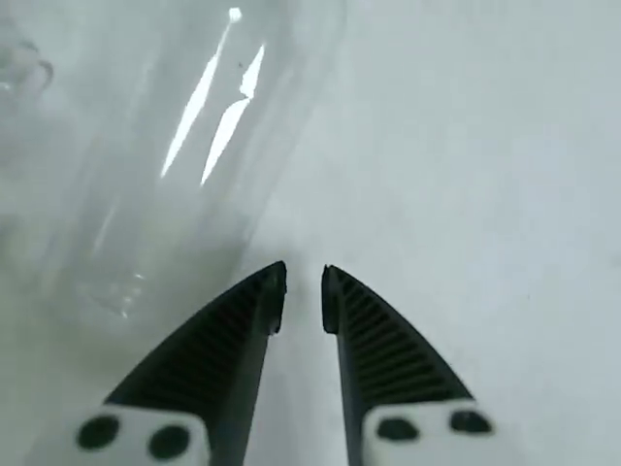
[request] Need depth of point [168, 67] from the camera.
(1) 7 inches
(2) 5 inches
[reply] 2
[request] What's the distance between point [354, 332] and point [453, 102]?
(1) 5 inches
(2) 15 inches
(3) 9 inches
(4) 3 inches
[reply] 4
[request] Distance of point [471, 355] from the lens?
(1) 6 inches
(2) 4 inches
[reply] 1
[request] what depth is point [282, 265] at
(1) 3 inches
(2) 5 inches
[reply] 2
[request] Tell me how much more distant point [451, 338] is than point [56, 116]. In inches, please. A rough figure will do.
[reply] 1 inch
